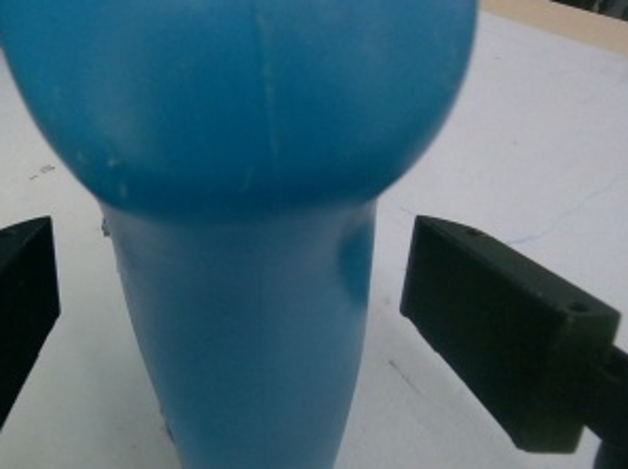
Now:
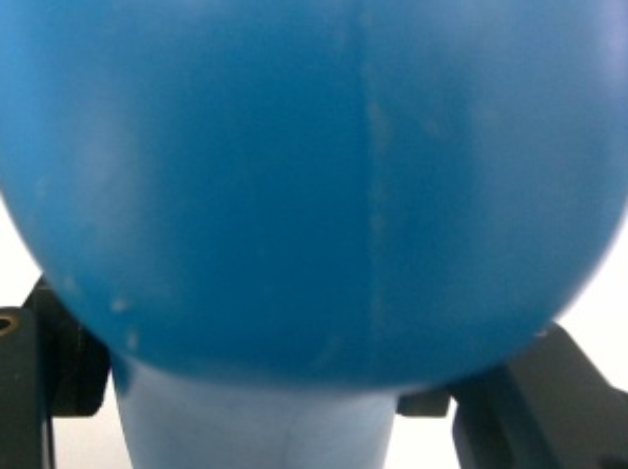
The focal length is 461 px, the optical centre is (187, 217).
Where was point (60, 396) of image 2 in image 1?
on the gripper
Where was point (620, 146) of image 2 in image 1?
out of view
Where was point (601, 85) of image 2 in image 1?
out of view
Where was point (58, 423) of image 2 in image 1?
out of view
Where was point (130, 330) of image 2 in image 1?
on the gripper
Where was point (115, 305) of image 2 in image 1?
on the gripper
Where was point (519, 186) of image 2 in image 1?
out of view
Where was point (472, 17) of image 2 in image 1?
out of view
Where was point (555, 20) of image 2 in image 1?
out of view
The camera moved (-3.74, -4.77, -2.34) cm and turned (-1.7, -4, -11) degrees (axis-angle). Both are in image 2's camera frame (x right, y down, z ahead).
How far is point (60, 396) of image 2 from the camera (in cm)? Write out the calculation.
In image 1: it moves with the camera, so can't triangulate
Depth by eye ~ 7.9 cm
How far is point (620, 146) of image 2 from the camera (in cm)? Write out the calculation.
In image 1: out of view, so can't triangulate
Depth by eye ~ 4.7 cm
